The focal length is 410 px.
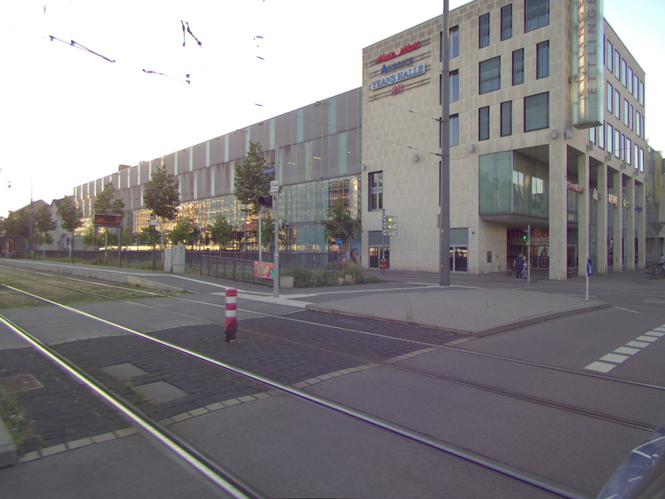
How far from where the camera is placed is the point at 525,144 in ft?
101

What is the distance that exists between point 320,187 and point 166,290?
103ft

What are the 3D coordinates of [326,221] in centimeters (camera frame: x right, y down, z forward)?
(-57, -255, 3829)

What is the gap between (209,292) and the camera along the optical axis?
12997 millimetres

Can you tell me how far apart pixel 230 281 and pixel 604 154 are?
3357 centimetres

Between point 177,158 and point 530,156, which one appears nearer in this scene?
point 530,156

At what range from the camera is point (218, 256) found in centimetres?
2298

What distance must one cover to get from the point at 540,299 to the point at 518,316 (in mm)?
3837

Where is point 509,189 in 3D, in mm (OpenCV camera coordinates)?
(13121, -4290, 31296)

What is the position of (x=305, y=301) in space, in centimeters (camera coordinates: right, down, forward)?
(-72, 133, 1092)

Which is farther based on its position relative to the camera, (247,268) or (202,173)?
(202,173)

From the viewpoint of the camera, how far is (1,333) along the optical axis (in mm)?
6799

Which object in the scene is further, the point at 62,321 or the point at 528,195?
the point at 528,195

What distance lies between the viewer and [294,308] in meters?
9.94

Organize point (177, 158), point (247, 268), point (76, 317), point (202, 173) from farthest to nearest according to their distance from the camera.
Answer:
point (177, 158) > point (202, 173) > point (247, 268) > point (76, 317)

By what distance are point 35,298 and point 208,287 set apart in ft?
16.8

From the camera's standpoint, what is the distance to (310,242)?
4561cm

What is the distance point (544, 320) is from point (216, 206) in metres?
54.5

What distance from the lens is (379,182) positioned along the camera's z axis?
39.6 meters

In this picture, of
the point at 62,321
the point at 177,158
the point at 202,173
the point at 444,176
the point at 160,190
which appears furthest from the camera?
the point at 177,158

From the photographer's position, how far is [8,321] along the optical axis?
8.08 meters

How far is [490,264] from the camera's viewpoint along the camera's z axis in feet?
112

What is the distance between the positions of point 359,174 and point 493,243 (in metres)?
14.2
